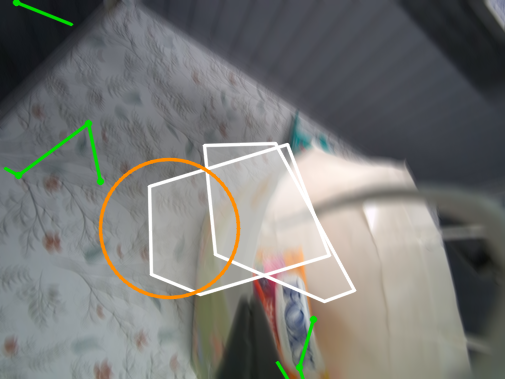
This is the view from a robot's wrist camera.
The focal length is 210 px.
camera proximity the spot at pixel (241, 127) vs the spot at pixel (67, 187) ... the spot at pixel (67, 187)
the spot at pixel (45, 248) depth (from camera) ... 264 millimeters
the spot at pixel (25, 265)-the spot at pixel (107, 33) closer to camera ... the spot at pixel (25, 265)
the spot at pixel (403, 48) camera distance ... 460 millimeters
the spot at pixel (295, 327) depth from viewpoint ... 213 millimeters
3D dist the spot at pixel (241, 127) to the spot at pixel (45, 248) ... 376 millimeters
